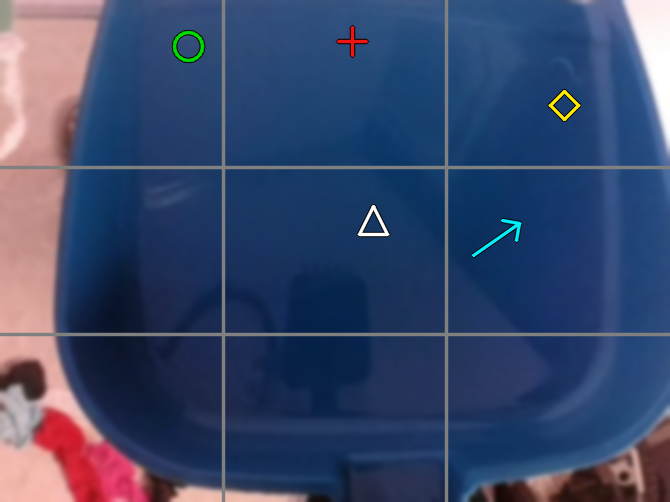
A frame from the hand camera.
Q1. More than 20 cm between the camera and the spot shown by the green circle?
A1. no

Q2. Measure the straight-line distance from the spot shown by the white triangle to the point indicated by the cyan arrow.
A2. 3.0 cm

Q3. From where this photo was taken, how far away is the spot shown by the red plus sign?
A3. 11.1 cm

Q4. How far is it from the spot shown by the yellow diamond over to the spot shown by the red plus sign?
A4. 5.0 cm

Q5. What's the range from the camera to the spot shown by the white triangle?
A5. 10.5 cm

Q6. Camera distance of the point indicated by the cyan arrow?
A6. 10.5 cm

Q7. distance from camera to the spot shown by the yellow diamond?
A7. 11.0 cm

